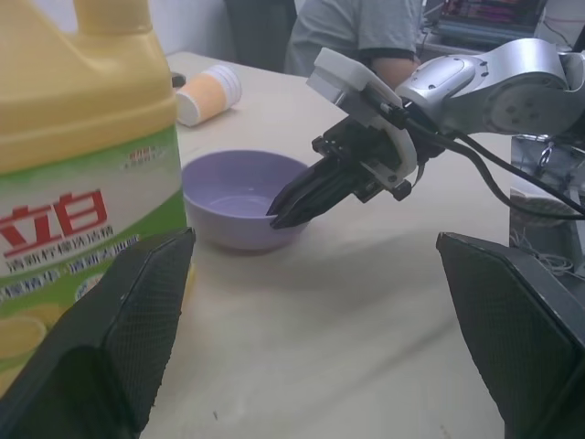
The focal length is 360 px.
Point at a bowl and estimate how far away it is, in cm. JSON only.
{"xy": [230, 187], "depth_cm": 37.8}
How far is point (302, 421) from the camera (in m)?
0.220
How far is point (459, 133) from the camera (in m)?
0.286
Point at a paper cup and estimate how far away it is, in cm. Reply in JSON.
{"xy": [214, 91], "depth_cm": 56.3}
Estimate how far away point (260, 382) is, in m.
0.239
